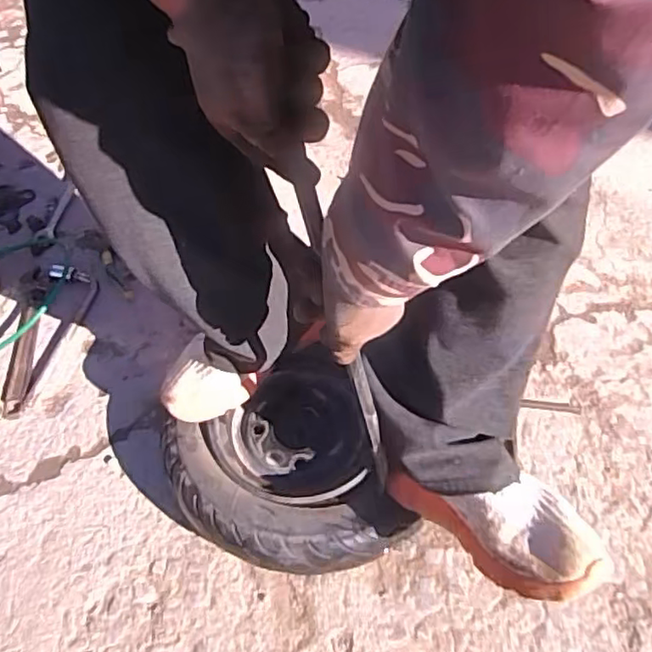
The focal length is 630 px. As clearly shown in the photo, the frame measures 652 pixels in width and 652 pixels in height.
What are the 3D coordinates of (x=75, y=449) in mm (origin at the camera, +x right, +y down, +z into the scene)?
(-345, 168, 842)

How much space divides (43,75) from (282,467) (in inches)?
20.52

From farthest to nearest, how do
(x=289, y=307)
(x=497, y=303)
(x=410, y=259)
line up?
(x=289, y=307) > (x=497, y=303) > (x=410, y=259)

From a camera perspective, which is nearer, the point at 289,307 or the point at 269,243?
the point at 269,243

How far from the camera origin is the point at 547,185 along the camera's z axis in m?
0.31

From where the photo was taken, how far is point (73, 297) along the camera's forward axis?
1.00m

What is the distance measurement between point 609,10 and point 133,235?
0.41 metres

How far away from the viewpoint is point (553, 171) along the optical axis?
30.0cm

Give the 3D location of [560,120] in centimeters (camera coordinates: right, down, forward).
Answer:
(9.7, -8.7, 26.9)

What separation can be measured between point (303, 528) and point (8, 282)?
67.0 centimetres

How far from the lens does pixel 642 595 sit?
29.08 inches

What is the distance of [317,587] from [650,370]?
1.742ft

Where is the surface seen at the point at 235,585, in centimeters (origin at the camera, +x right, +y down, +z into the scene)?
(-10.7, 29.3, 74.1)

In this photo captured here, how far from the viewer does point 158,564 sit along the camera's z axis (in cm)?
75.2

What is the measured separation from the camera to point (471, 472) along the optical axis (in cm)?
65.9

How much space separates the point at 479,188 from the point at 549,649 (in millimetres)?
564

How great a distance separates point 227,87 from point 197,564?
0.58 meters

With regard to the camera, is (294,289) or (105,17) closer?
(105,17)

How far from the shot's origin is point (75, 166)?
465 mm

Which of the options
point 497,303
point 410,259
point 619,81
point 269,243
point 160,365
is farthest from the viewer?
point 160,365

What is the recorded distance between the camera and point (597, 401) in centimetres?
88.4

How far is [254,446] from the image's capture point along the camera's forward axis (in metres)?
0.79

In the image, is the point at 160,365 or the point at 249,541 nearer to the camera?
the point at 249,541
